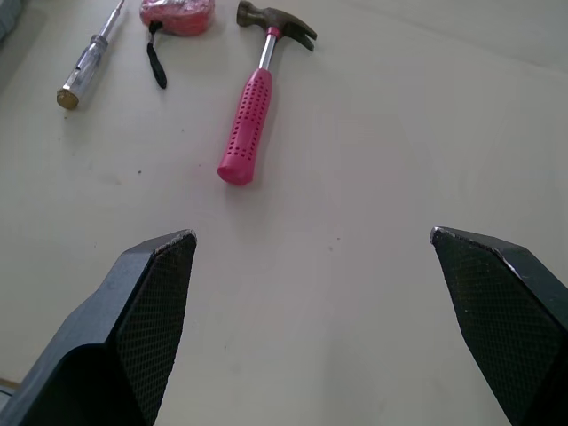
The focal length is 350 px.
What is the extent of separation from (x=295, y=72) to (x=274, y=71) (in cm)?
1.7

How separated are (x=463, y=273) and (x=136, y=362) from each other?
75 mm

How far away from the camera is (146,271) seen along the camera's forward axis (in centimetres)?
6.9

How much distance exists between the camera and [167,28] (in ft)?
0.931

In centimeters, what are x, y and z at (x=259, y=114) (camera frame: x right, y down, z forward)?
(-1.8, -7.2, 24.9)

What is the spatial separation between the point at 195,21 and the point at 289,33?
0.259 feet

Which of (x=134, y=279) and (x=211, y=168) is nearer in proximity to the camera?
(x=134, y=279)

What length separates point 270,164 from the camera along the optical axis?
24.1cm

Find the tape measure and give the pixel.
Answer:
(177, 13)

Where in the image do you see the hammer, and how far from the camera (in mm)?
[248,125], 241 mm

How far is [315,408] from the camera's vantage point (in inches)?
6.96

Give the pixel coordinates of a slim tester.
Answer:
[89, 57]

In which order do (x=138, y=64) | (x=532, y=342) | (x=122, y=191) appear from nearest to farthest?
(x=532, y=342), (x=122, y=191), (x=138, y=64)

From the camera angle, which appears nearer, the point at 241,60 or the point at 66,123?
the point at 66,123

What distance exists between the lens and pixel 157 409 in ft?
0.232

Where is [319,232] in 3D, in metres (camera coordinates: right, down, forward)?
(0.022, 0.011, 0.224)

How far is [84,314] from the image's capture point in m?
0.060

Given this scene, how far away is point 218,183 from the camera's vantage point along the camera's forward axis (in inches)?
9.10

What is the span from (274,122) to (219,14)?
12.6 centimetres

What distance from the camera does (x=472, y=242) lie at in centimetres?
8.2
